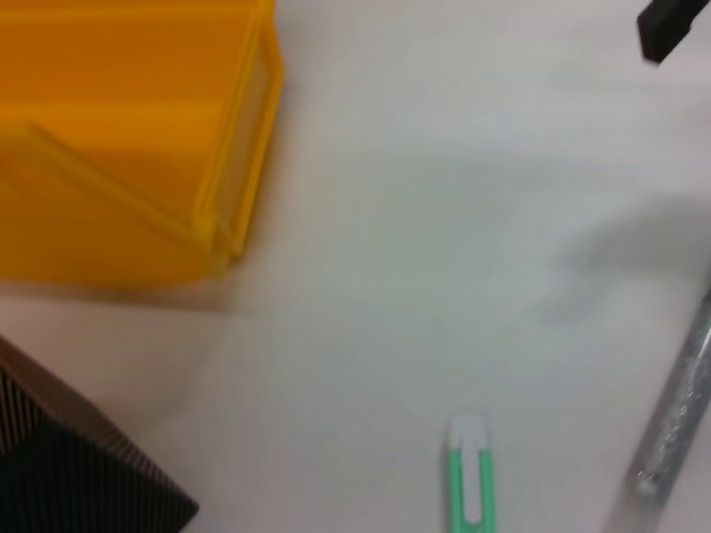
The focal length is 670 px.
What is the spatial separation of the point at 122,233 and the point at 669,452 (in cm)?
20.5

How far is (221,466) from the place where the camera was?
0.853 ft

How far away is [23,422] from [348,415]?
12.9 cm

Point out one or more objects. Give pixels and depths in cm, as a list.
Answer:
- bin (134, 146): 35.2 cm
- glue stick (678, 422): 23.2 cm

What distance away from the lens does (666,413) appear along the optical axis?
237 mm

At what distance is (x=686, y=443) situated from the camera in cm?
23.0

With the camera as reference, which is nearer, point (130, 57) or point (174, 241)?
point (174, 241)

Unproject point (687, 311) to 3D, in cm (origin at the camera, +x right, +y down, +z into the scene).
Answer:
(13.1, 1.6, 26.5)

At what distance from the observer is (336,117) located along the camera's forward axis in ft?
1.133

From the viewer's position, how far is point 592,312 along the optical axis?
0.270 meters

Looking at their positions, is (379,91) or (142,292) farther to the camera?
(379,91)

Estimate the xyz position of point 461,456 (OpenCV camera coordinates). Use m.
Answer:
(0.041, 0.068, 0.247)

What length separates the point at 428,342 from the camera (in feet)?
0.898

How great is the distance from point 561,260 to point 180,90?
0.206 meters

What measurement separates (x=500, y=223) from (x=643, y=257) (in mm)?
59

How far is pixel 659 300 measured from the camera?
10.58 inches

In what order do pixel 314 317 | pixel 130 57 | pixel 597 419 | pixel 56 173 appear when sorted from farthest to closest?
pixel 130 57, pixel 314 317, pixel 597 419, pixel 56 173

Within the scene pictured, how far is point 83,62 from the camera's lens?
0.344 metres
